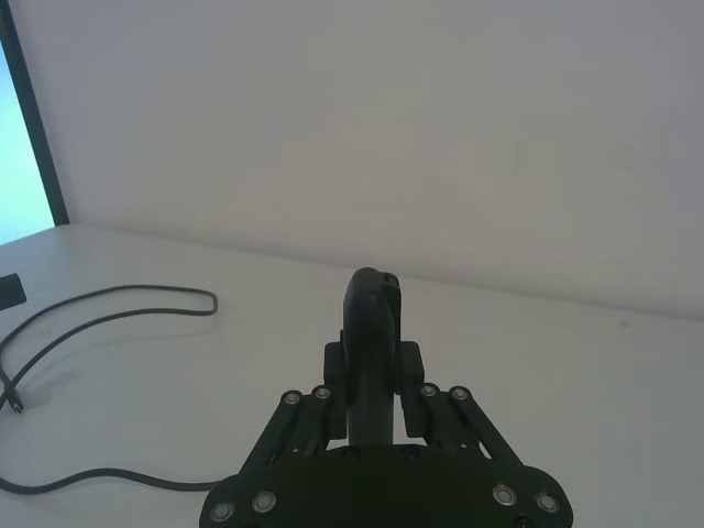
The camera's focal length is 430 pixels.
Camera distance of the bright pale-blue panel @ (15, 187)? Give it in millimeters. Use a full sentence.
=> In camera coordinates, the bright pale-blue panel @ (15, 187) has a depth of 778 millimeters.
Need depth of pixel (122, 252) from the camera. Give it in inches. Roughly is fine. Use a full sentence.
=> Pixel (122, 252) is at a depth of 25 inches.
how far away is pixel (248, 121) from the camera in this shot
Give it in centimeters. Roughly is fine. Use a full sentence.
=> In camera coordinates, pixel (248, 121) has a depth of 59 centimeters.
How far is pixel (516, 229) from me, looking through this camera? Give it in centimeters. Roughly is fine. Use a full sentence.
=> Pixel (516, 229) is at a depth of 55 centimeters.
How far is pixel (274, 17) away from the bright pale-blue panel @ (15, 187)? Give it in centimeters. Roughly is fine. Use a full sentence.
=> From pixel (274, 17) to the bright pale-blue panel @ (15, 187) it is 60 centimeters.
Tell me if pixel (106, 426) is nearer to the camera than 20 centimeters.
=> no
